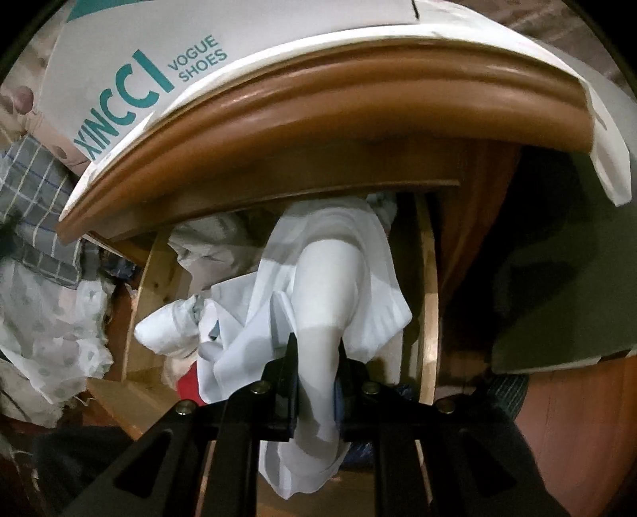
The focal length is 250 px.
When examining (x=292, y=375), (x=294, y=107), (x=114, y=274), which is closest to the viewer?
(x=294, y=107)

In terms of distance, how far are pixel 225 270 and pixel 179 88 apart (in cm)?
23.1

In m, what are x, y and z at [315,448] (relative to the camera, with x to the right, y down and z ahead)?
(0.001, 0.073, 0.085)

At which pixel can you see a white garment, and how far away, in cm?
(330, 286), 11.5 cm

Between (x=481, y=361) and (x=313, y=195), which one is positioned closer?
(x=313, y=195)

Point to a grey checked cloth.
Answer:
(27,191)

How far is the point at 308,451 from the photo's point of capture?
0.084 metres

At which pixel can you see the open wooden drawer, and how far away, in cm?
(428,298), 16.2 cm

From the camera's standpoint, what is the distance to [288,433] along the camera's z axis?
65mm

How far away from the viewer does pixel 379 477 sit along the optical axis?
4.3cm

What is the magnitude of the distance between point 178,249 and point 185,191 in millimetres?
158

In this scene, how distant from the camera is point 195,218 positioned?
187 mm

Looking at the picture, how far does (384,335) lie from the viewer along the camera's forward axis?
14.4cm

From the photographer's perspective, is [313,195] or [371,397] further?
[313,195]

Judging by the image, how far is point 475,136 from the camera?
0.171 feet

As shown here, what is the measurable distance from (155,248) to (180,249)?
3.03 inches

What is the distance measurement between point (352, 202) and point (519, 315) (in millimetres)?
258

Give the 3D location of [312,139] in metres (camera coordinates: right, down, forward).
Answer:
(0.000, -0.042, 0.068)

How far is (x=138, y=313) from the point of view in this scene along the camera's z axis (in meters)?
0.279

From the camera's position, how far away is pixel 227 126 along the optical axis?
0.227ft

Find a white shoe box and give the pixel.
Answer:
[131, 79]
